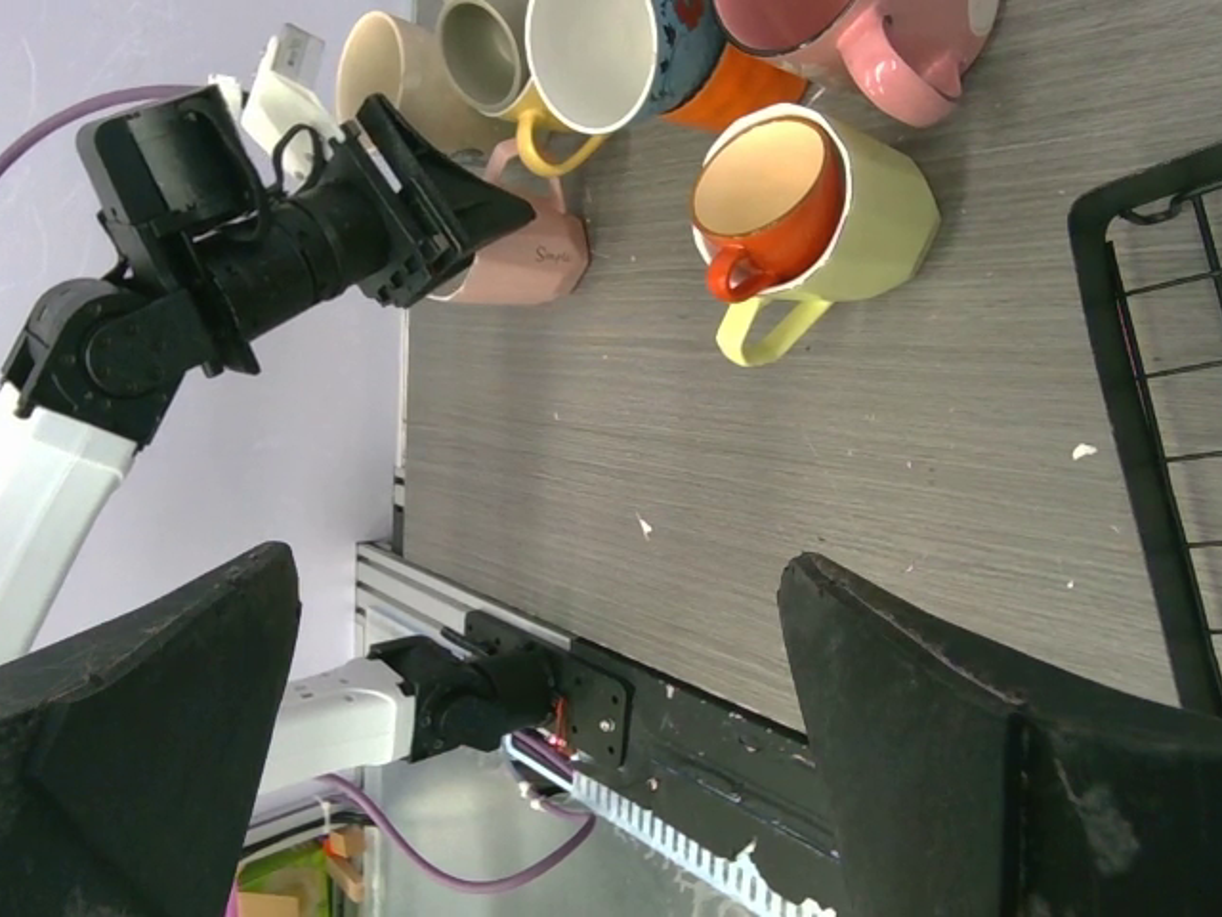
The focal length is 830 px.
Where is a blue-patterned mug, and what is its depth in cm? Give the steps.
Location: (621, 52)
Edges: (531, 67), (715, 67)
Apparent span = 715 - 531 = 184 px
Real span ≈ 9.2 cm
Depth = focal length · real span / apparent span = 830 · 9.2 / 184 = 41.5 cm
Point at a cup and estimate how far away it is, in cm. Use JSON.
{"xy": [869, 258], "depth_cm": 37.3}
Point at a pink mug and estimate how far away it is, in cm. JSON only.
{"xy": [904, 42], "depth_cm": 34.2}
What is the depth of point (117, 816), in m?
0.087
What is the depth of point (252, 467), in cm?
81.3
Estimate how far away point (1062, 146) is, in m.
0.376
